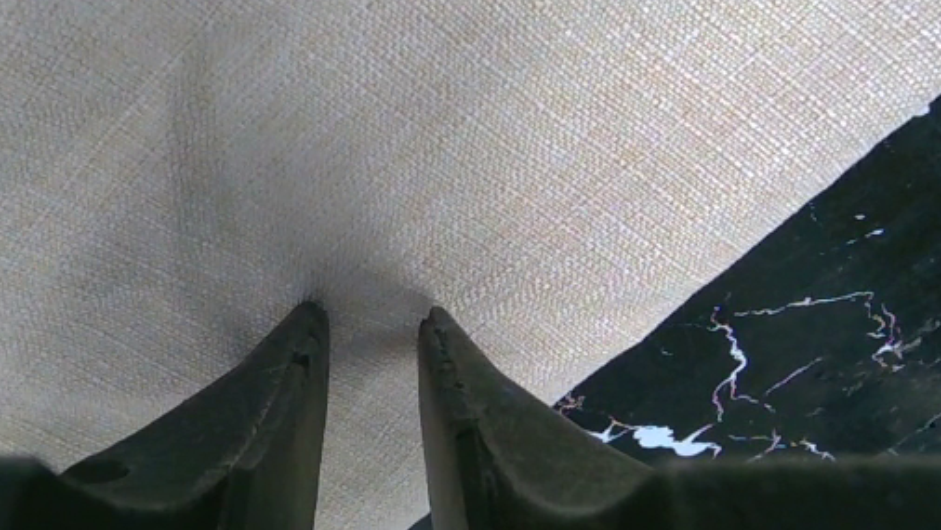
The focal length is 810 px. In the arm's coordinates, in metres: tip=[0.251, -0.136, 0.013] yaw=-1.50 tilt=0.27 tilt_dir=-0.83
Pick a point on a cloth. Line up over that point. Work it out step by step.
Cloth: at (123, 53)
Spot straight below the gripper: (366, 313)
Gap right in the image ≈ -0.033 m
Gap up in the image ≈ 0.056 m
Image right, in the arm's axes = (cos(yaw), sin(yaw)) = (cos(-1.50), sin(-1.50)) = (0.071, -0.997)
Image up, in the arm's axes = (-sin(yaw), cos(yaw)) = (0.997, 0.071)
Move = gap right × image right + gap up × image up = -0.033 × (0.071, -0.997) + 0.056 × (0.997, 0.071) = (0.053, 0.037) m
New position = tip + move = (0.251, -0.136) + (0.053, 0.037) = (0.304, -0.099) m
Distance to move = √(0.053² + 0.037²) = 0.065 m
Lined up to begin with (within 0.02 m)? 0.065 ≥ 0.02, so no
